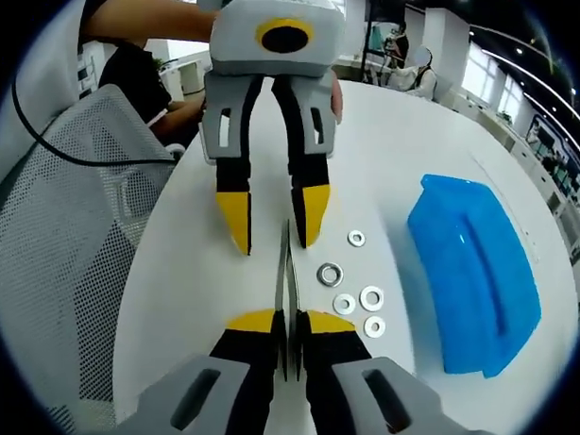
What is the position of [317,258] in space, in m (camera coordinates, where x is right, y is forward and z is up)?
(0.021, 0.148, -0.031)

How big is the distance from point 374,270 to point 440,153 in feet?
0.969

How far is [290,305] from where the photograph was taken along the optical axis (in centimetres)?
12.4

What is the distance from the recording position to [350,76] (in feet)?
5.767

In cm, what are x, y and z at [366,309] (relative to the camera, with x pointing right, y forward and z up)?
(5.3, 12.2, -6.4)

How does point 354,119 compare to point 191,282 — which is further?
point 354,119

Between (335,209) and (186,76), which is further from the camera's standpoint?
(186,76)

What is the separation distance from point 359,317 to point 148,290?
16.0 centimetres

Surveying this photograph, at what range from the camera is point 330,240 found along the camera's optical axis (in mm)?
158

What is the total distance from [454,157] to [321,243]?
1.134ft

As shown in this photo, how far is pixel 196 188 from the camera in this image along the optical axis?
195 mm

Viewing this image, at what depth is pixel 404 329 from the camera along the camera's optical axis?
0.110 m

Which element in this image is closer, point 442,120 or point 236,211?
point 236,211

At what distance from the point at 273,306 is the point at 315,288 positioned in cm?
3.2

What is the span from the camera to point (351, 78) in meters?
1.770

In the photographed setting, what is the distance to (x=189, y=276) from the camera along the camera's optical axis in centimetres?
13.3

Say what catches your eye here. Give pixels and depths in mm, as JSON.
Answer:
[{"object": "thin metal tweezers", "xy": [284, 264], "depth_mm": 144}]

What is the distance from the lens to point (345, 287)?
13.3 centimetres
